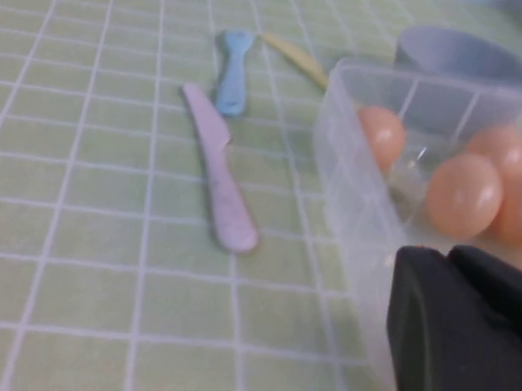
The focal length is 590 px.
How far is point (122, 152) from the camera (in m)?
0.374
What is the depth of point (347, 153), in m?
0.330
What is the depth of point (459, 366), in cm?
7.1
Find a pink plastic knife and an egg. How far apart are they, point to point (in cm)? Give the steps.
Pink plastic knife: pixel (237, 234), depth ≈ 32.1 cm
Egg: pixel (465, 187), depth ≈ 34.6 cm
Difference across the image ≈ 13.6 cm
Depth difference = 34.6 − 32.1 = 2.5 cm
Total distance = √(difference across the image² + depth difference²) = √(13.6² + 2.5²) = 13.8 cm
